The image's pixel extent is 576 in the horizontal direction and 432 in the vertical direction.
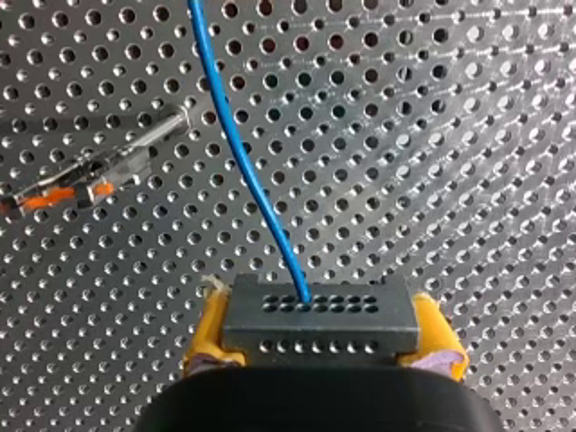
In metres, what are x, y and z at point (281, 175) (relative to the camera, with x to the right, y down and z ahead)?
(-0.004, -0.026, 0.353)

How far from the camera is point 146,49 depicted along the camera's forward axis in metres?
0.33

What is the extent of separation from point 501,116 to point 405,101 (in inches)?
2.29

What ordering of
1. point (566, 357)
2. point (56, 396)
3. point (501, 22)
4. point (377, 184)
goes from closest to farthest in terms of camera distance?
point (501, 22), point (377, 184), point (566, 357), point (56, 396)

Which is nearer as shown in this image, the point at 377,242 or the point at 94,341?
the point at 377,242

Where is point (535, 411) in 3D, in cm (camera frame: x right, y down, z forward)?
(18.5, 14.6, 39.5)

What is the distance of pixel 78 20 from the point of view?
326 millimetres

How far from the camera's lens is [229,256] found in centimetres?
37.0

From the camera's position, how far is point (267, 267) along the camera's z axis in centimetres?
37.1

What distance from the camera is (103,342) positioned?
0.41 meters

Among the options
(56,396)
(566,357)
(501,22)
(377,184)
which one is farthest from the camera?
(56,396)

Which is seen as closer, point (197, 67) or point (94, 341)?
point (197, 67)

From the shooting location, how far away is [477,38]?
31.4cm

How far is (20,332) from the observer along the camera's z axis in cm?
40.3

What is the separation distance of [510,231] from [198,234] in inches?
8.15

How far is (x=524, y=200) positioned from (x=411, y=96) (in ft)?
0.33

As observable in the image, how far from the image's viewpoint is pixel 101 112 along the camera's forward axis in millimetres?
343

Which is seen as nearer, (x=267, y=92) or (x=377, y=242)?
(x=267, y=92)

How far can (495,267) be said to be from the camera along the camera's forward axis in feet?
1.18

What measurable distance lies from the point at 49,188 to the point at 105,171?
0.02 metres

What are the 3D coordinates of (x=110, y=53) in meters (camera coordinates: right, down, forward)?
(-0.105, -0.096, 0.331)

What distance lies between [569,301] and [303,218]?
0.628 ft

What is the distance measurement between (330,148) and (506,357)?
0.651ft
